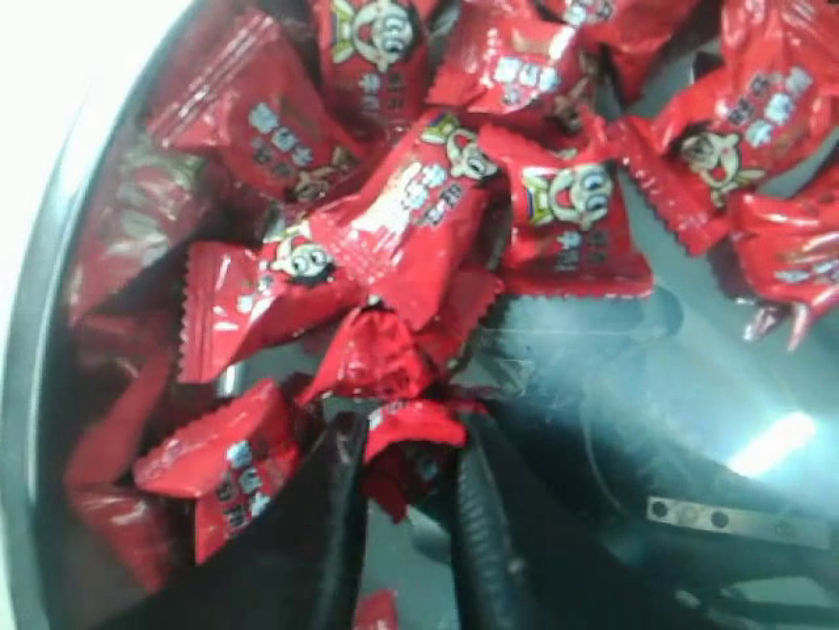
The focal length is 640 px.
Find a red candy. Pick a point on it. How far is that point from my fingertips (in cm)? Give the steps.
Where the fingertips would meet: at (414, 459), depth ≈ 12.0 cm
Red candy: at (252, 301), depth ≈ 12.6 cm
Forward = object depth - fingertip depth = 12.6 - 12.0 = 0.6 cm
Right of the fingertips ≈ -3.2 cm
Down from the fingertips ≈ -2.9 cm
Straight-line distance = sqrt(forward^2 + right^2 + down^2) = sqrt(0.6^2 + (-3.2)^2 + (-2.9)^2) = 4.4 cm
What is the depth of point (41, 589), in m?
0.113
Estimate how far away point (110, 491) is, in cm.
12.6
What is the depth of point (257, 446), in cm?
12.3
